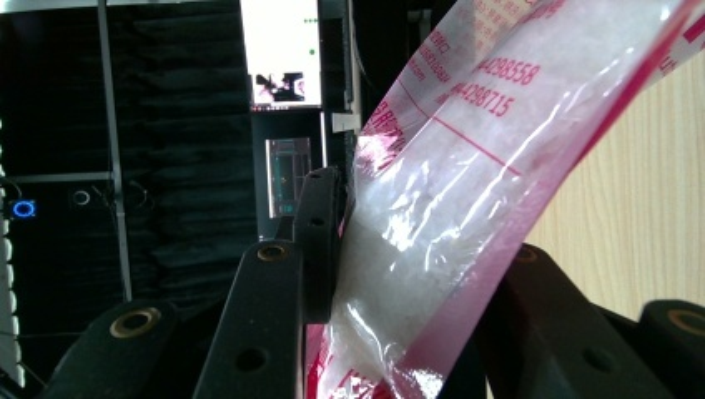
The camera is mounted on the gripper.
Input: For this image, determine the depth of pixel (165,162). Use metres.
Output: 2.129 m
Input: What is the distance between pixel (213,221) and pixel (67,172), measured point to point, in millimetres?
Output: 938 mm
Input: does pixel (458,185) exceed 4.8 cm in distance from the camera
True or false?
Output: true
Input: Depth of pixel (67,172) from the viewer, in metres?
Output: 2.149 m
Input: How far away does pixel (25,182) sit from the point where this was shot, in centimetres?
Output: 215.3 cm
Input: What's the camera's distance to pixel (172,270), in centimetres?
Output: 215.5 cm
